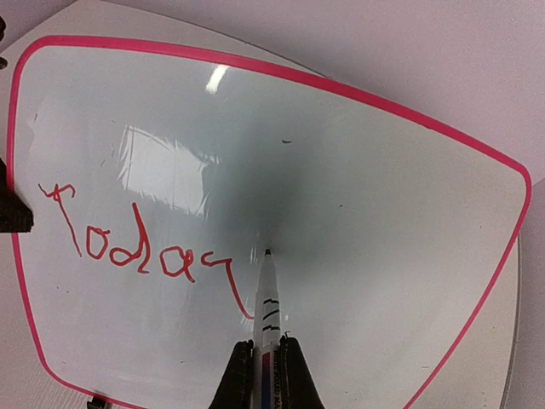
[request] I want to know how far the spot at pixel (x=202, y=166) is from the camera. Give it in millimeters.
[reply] 151 millimeters
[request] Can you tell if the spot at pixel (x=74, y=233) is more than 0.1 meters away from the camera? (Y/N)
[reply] Y
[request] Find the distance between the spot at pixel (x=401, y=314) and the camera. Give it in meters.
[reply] 0.185 meters
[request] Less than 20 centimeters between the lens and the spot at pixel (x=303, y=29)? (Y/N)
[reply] N
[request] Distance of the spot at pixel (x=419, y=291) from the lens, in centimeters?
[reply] 18.1 centimeters
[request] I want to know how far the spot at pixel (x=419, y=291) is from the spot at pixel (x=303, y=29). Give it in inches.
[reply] 19.2 inches
